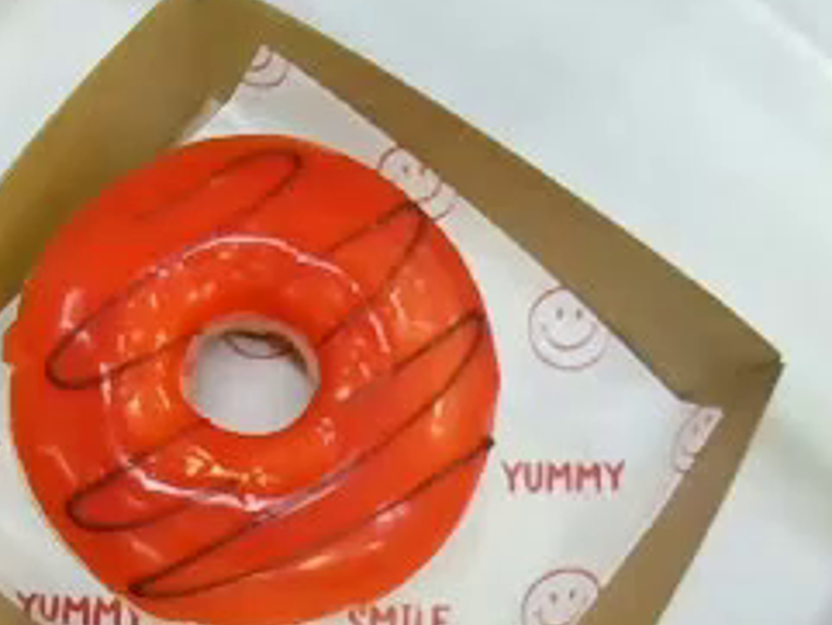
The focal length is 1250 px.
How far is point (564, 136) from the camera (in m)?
0.269
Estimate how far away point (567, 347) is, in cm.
25.8
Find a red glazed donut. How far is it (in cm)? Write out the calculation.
Location: (226, 530)
Edges: (20, 459), (482, 305)
Span in pixels = √((482 − 20)² + (459 − 305)²) = 487 px
True span ≈ 8.8 cm
Distance from the camera = focal length × true span ÷ span in pixels = 1250 × 8.8 ÷ 487 = 22.6 cm
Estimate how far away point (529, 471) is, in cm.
25.6
